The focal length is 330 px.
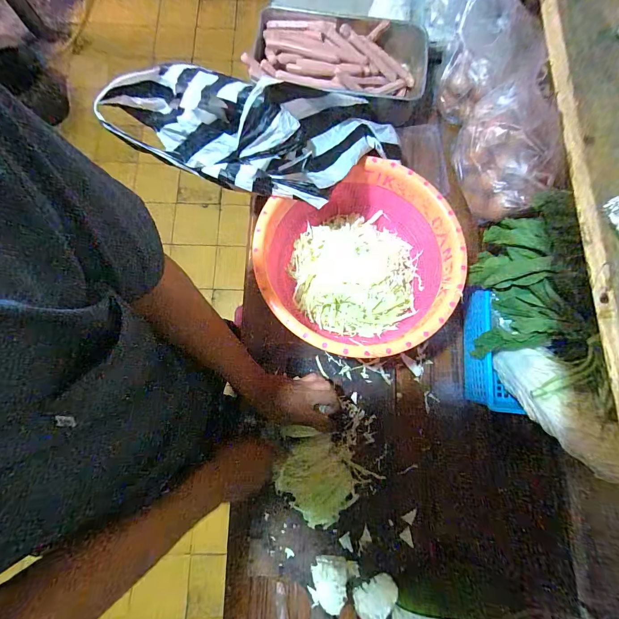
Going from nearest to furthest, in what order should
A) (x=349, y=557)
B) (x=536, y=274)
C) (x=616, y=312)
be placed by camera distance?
(x=616, y=312)
(x=536, y=274)
(x=349, y=557)

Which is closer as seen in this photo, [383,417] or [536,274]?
[536,274]

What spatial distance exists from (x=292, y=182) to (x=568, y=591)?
70.4 centimetres

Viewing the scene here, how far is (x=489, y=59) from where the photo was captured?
595mm

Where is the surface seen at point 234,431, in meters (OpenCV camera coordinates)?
(-0.109, 0.177, 0.473)

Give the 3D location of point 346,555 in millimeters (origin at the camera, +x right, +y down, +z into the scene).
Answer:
(60, 396, 525)

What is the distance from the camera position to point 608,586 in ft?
1.43

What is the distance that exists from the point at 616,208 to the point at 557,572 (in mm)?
553

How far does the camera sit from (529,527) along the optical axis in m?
0.51

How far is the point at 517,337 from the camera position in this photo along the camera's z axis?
1.621ft

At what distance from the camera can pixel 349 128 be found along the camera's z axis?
0.54 meters

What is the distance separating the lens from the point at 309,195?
1.645 feet

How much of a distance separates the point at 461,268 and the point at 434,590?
502 mm

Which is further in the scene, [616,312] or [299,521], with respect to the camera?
[299,521]

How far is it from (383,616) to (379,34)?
3.450ft

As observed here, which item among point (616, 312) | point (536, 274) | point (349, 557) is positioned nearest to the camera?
point (616, 312)

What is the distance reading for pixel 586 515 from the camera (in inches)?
18.81

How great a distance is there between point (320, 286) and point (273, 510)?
1.251 ft

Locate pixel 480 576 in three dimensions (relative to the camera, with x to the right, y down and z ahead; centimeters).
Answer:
(26.5, 41.3, 50.5)

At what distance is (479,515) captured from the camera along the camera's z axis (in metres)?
0.53

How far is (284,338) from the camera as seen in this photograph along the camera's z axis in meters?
0.61

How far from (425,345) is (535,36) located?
0.54 metres
